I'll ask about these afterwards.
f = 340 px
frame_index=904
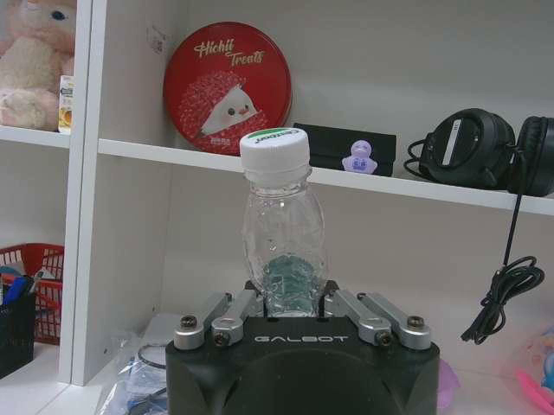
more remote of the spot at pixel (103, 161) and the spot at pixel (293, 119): the spot at pixel (293, 119)
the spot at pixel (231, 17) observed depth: 62.1 centimetres
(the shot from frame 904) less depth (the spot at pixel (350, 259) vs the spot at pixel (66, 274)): the spot at pixel (66, 274)
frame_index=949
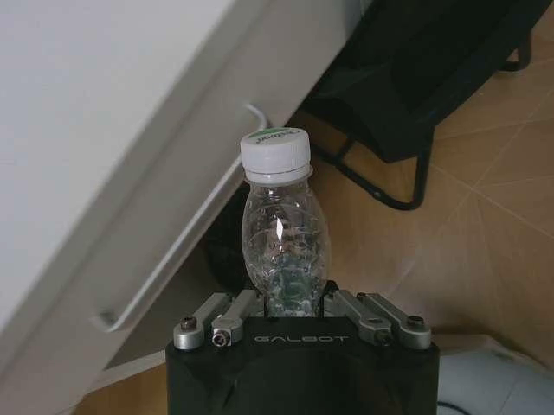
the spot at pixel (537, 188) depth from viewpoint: 80.9 centimetres
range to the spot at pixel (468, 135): 91.3 centimetres
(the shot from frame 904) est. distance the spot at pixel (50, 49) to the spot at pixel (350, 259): 64.8 centimetres
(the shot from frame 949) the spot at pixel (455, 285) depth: 82.4 centimetres
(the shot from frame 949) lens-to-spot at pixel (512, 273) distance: 78.7 centimetres
